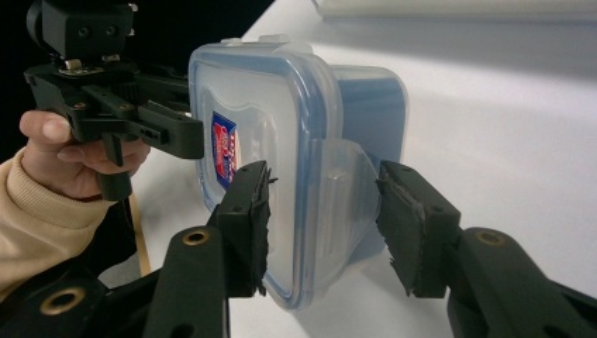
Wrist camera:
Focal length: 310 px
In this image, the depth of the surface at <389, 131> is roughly 11.7 cm.
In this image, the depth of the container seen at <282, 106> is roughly 9.6 cm.
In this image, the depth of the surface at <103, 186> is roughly 26.0 cm.
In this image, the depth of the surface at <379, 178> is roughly 10.7 cm.
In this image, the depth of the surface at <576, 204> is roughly 12.7 cm.
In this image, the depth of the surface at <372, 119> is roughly 10.7 cm.
